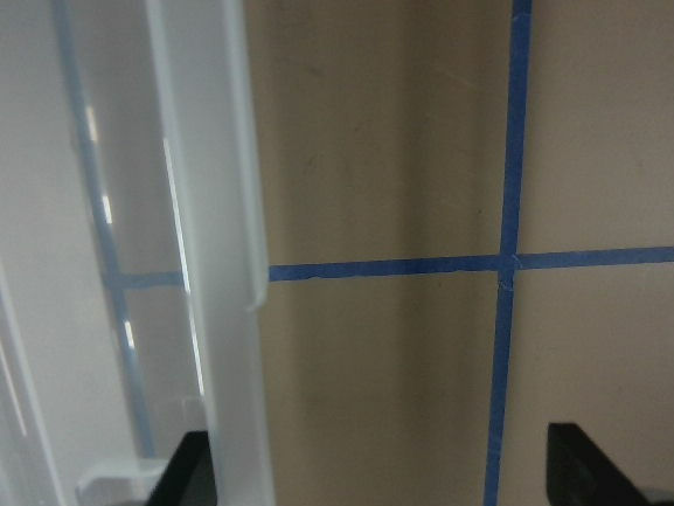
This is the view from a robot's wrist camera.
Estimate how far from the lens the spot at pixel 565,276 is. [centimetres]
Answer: 32.9
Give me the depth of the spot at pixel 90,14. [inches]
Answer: 10.7
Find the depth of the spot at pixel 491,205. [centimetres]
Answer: 31.2
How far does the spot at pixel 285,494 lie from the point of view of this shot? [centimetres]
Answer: 38.6
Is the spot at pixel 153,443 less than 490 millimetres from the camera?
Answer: Yes
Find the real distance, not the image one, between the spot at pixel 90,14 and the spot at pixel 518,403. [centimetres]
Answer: 34.1
